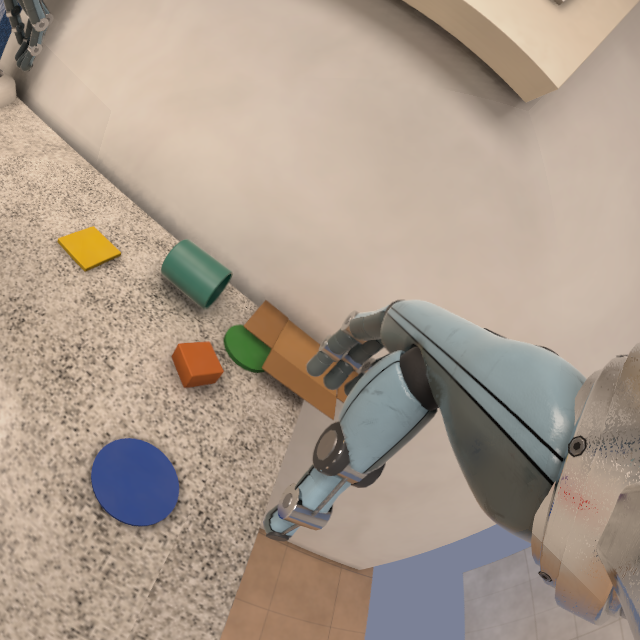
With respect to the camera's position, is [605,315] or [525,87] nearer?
[525,87]

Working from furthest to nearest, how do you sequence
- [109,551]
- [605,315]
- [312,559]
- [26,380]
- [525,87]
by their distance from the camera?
1. [312,559]
2. [605,315]
3. [525,87]
4. [26,380]
5. [109,551]

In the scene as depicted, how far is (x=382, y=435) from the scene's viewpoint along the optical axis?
10.3cm

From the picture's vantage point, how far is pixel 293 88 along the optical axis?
42.0 centimetres

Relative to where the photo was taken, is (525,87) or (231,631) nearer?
(525,87)

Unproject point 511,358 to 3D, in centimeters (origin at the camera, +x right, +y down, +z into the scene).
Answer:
(4.7, 0.9, 6.5)

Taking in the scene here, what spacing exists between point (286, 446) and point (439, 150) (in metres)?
0.513

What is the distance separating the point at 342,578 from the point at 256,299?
140.2 centimetres

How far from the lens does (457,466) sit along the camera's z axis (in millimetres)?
734

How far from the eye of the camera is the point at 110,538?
0.178 metres

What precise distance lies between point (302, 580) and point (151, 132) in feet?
5.366

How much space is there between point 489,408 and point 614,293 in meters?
0.720

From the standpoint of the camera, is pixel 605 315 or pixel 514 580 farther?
pixel 514 580

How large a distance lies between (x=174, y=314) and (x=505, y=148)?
600mm

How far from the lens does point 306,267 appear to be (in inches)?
22.20

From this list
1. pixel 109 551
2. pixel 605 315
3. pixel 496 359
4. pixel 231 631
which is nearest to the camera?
pixel 496 359

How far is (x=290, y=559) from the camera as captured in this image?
106.8 centimetres

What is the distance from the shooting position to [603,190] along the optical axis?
37.5 centimetres

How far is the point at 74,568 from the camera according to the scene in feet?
0.443

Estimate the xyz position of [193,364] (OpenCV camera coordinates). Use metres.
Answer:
(-0.154, 0.054, 0.351)

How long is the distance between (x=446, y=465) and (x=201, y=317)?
2.382 ft

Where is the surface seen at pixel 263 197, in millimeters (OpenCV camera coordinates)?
(-101, -220, 518)

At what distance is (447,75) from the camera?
1.196ft
